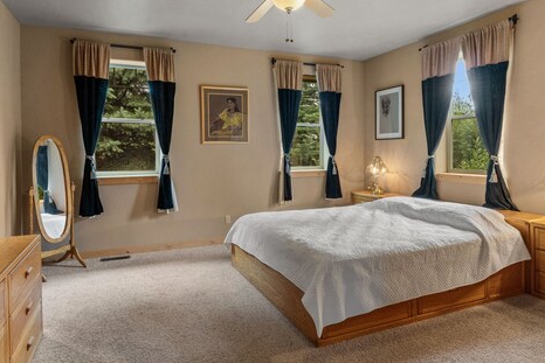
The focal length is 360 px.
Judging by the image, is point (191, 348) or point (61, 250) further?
point (61, 250)

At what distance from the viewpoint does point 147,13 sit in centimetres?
361

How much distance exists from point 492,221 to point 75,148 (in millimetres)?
4357

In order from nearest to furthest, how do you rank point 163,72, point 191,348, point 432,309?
point 191,348 → point 432,309 → point 163,72

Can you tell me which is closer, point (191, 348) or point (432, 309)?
point (191, 348)

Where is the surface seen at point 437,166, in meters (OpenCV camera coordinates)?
(2.05, -0.19, 4.58)

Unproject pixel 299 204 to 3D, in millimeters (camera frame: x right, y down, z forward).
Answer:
(397, 342, 5374)

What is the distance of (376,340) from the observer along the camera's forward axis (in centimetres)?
245

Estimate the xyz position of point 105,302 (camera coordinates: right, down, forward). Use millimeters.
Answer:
(-1399, 1016, 2996)

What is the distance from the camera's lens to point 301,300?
2462mm

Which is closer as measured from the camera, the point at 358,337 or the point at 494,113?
the point at 358,337

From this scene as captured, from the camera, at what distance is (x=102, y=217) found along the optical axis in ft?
14.0

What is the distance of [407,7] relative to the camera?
144 inches

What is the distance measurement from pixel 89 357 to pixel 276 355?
45.5 inches

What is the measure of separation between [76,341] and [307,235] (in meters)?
1.80

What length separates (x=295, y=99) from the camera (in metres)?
5.09

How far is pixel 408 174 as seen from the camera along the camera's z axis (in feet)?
16.4

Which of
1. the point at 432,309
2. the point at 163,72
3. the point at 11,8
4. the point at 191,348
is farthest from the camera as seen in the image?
the point at 163,72

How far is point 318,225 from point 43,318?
2.35 metres

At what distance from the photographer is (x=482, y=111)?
3881 mm

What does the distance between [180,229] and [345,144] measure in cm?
280

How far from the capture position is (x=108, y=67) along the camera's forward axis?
413cm

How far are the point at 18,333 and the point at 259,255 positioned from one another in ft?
5.66
